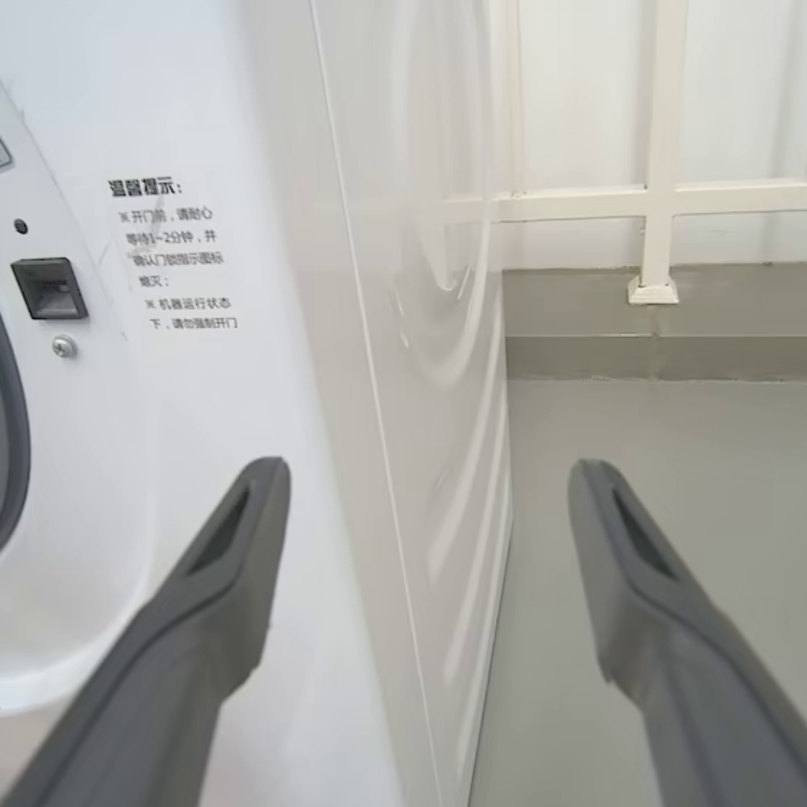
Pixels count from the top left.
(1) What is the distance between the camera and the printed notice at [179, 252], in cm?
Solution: About 20.4 centimeters
